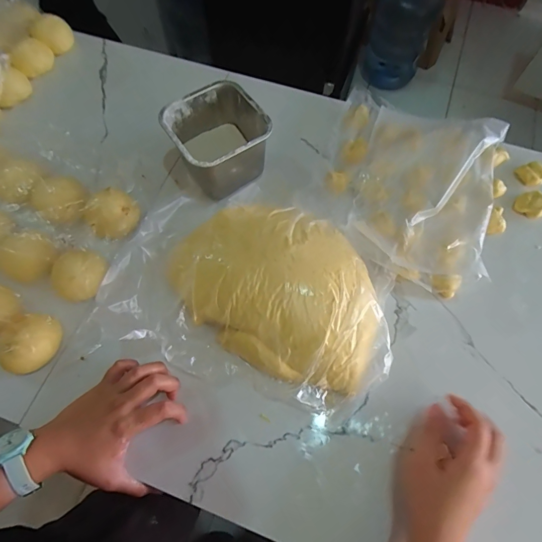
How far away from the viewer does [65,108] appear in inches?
22.05

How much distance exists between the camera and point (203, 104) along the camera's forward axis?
465 mm

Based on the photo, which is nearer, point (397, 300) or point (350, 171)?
point (397, 300)

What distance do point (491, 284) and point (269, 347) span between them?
0.975 feet

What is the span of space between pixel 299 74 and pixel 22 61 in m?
1.074

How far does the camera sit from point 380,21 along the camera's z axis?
1485 mm

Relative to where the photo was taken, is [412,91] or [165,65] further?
[412,91]

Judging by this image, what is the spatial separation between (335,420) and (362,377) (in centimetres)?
5.7

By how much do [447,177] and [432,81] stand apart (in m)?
1.441

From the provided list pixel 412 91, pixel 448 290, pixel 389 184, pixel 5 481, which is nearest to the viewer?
pixel 5 481

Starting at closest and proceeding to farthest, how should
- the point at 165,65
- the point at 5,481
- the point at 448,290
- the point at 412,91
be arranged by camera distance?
the point at 5,481 < the point at 448,290 < the point at 165,65 < the point at 412,91

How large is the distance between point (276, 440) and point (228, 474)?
6.0 cm

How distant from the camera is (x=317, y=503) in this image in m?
0.355

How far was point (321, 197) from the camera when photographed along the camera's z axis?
468 millimetres

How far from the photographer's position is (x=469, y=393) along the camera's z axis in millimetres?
389

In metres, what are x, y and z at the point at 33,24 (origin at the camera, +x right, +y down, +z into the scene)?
(-0.385, -0.400, 0.567)

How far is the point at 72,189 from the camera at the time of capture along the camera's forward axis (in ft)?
1.513

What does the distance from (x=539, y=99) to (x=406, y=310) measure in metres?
1.685

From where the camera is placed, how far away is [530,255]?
0.457 metres

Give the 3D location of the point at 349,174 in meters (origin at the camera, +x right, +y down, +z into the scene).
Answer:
(0.110, -0.136, 0.491)

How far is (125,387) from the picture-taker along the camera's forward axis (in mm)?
363

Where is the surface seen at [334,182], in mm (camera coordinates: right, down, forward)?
(88, -122, 483)

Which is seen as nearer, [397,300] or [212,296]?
[212,296]
